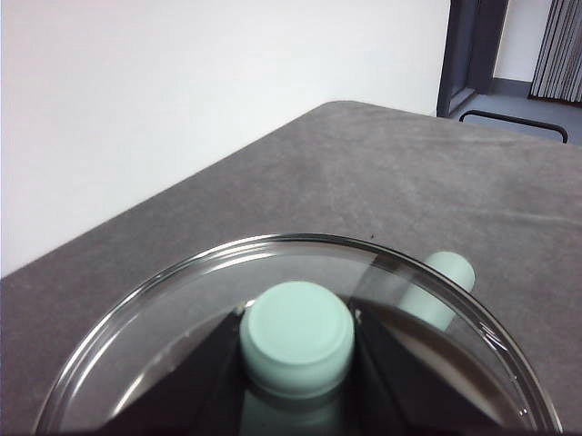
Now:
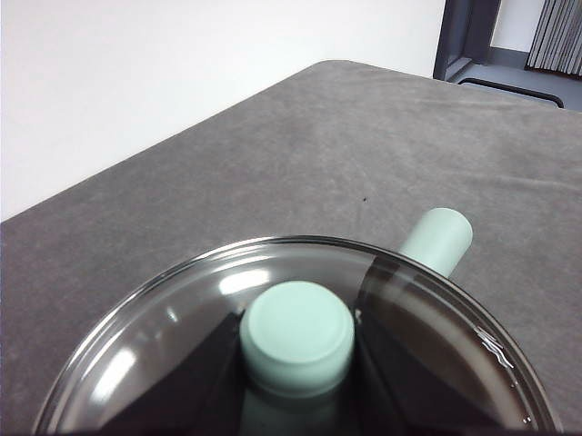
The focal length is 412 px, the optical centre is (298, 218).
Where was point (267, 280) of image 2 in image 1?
hidden
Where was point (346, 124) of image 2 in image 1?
[352, 163]
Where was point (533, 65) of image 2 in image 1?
[536, 94]
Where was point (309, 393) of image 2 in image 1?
moved
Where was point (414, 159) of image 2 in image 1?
[419, 196]
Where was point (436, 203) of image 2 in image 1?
[441, 240]
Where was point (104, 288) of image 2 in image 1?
hidden
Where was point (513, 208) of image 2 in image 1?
[517, 244]
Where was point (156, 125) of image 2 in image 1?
[172, 169]
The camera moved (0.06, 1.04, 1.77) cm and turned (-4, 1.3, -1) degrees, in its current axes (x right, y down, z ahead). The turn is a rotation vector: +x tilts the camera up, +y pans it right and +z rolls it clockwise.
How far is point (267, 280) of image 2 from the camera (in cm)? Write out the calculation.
Same point in image 1: hidden, so can't triangulate
Depth ≈ 16.8 cm
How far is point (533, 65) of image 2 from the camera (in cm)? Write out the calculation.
Same point in image 1: (536, 94)
Lens distortion: small
Without the rotation = (536, 94) rotated by (4, -1.3, 1) degrees = (531, 68)
Parallax in y = 68 - 65 = 3 px, too small to triangulate
Depth ≈ 293.4 cm
